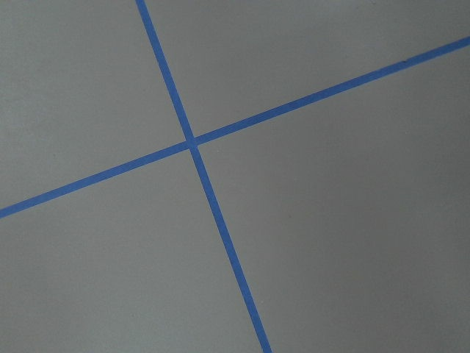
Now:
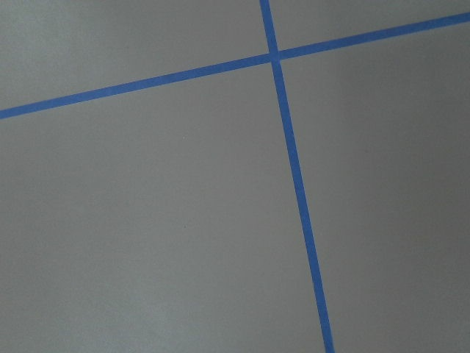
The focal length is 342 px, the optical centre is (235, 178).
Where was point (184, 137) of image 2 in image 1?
[120, 229]
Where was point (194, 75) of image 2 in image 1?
[120, 171]
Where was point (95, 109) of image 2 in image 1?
[32, 216]
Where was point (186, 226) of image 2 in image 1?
[134, 313]
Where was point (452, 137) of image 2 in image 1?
[365, 192]
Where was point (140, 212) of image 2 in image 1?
[89, 308]
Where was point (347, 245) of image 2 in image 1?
[288, 307]
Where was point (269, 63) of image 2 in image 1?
[188, 150]
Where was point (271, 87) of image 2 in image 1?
[193, 171]
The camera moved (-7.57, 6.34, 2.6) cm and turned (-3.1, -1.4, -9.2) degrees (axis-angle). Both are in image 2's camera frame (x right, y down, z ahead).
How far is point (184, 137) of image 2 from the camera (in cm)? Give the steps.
In image 1: (120, 229)
Lens distortion: small
With the camera's turn undone = (120, 229) rotated by (3.1, 1.4, 9.2) degrees = (125, 192)
Disparity in x = 125 − 184 = -59 px
Pixels from centre = 125 − 235 = -110 px
Depth = (focal length × move right − pixels from centre × move ahead) / disparity = (342 × (-7.57) − (-110) × 2.6) / (-59) = (-2588.94 − (-286)) / (-59) = -2302.94 / (-59) = 39.0 cm
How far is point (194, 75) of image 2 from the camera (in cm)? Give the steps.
In image 1: (120, 171)
Lens distortion: small
With the camera's turn undone = (120, 171) rotated by (3.1, 1.4, 9.2) degrees = (133, 135)
Disparity in x = 133 − 194 = -61 px
Pixels from centre = 133 − 235 = -102 px
Depth = (focal length × move right − pixels from centre × move ahead) / disparity = (342 × (-7.57) − (-102) × 2.6) / (-61) = (-2588.94 − (-265.2)) / (-61) = -2323.74 / (-61) = 38.1 cm
